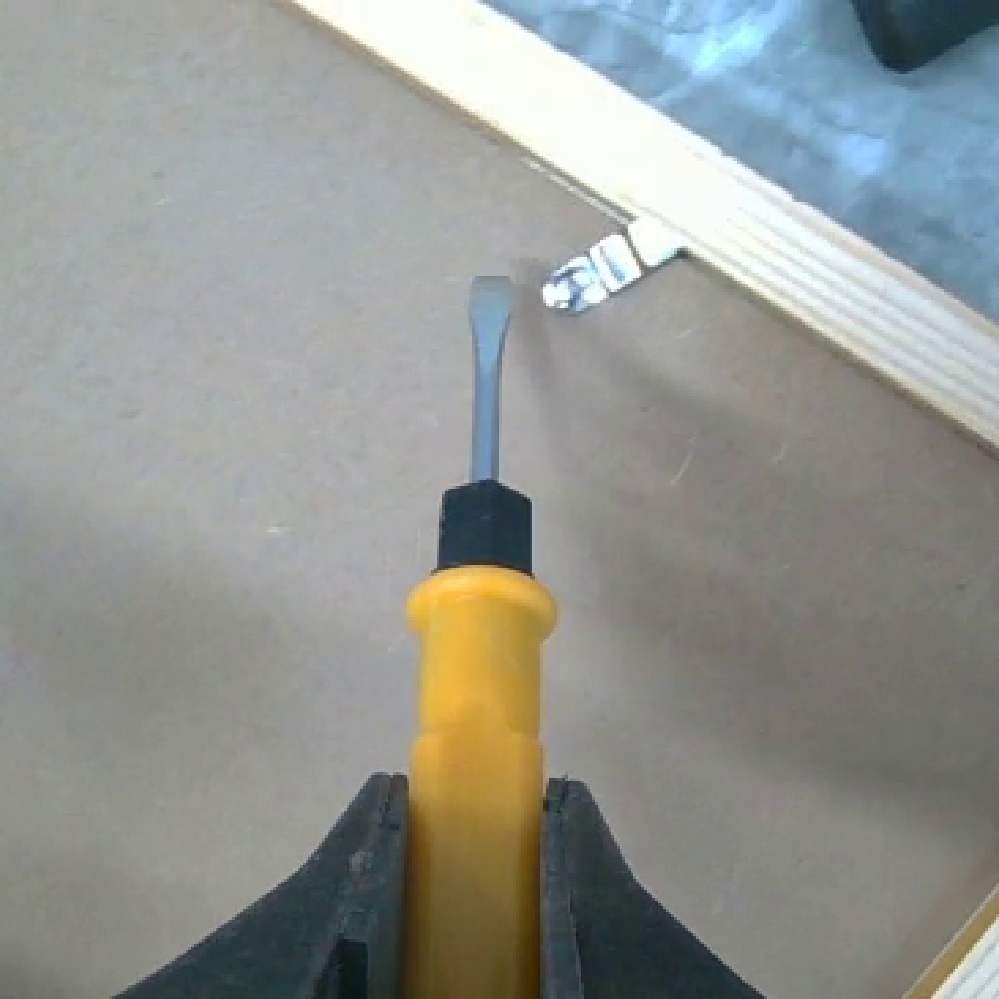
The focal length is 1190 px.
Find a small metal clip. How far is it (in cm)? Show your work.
Location: (640, 247)
Edge pixels: (547, 304), (670, 228)
Size in the image = sqrt((670 - 547)^2 + (304 - 228)^2) = 145 px
Actual size ≈ 2.3 cm
Depth = focal length * actual size / size in the image = 1190 * 2.3 / 145 = 18.9 cm
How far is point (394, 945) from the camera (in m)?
0.10
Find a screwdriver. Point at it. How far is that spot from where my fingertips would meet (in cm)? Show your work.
Where the fingertips would meet: pixel (483, 799), depth ≈ 14.9 cm
Screwdriver: pixel (479, 607), depth ≈ 14.3 cm
Forward = object depth - fingertip depth = 14.3 - 14.9 = -0.6 cm
Right of the fingertips ≈ 0.0 cm
Down from the fingertips ≈ -2.4 cm
Distance = sqrt(forward^2 + right^2 + down^2) = sqrt((-0.6)^2 + 0.0^2 + (-2.4)^2) = 2.5 cm
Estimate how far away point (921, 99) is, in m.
0.18
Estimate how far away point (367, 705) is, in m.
0.21
